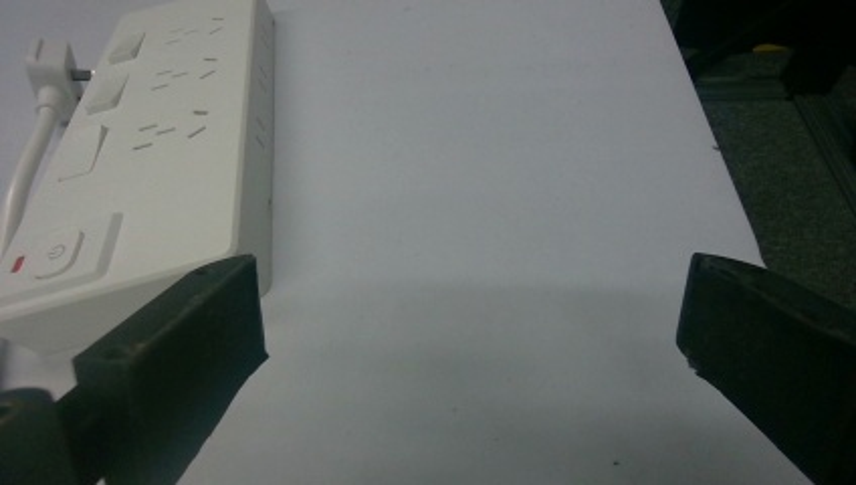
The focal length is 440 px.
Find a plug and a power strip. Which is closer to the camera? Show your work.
Plug: at (51, 65), depth: about 22.3 cm
Power strip: at (150, 205), depth: about 15.7 cm
Compare the depths: 15.7 < 22.3
Closer: power strip
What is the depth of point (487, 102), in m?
0.200
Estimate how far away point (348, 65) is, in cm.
23.7
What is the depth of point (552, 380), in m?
0.124
